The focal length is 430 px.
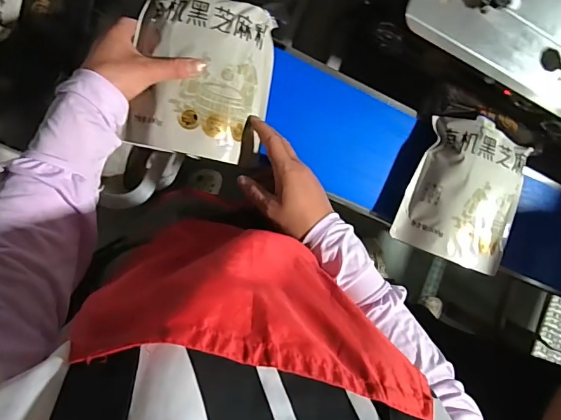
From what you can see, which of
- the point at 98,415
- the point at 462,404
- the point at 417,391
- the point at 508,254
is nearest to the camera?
the point at 98,415

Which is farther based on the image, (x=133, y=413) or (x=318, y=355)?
(x=318, y=355)

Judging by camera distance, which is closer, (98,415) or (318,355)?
(98,415)

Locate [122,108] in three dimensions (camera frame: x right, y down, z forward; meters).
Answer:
(-0.148, -0.097, 0.423)

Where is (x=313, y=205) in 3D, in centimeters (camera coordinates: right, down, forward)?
(3.5, -0.5, 43.1)

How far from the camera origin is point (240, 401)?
0.692 feet

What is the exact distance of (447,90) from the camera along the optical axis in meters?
0.519

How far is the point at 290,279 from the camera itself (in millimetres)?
328

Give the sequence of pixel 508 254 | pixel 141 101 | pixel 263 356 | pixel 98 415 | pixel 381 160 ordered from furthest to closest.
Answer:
1. pixel 508 254
2. pixel 381 160
3. pixel 141 101
4. pixel 263 356
5. pixel 98 415

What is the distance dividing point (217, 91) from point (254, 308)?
27.9 cm

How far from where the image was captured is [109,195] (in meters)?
0.544

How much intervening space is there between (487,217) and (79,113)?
1.496 ft

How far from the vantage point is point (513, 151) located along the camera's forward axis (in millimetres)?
504

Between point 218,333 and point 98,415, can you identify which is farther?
point 218,333

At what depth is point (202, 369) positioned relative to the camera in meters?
0.213

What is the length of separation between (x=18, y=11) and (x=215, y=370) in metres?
0.555

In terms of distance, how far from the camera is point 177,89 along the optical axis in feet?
1.481

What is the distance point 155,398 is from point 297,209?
0.835ft

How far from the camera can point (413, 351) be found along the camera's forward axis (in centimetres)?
39.2

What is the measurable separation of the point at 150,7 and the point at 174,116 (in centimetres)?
12.6

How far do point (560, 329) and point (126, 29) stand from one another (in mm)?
1185

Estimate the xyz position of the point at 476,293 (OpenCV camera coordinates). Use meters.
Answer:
(0.686, 0.292, 1.426)

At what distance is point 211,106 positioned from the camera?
1.491 feet
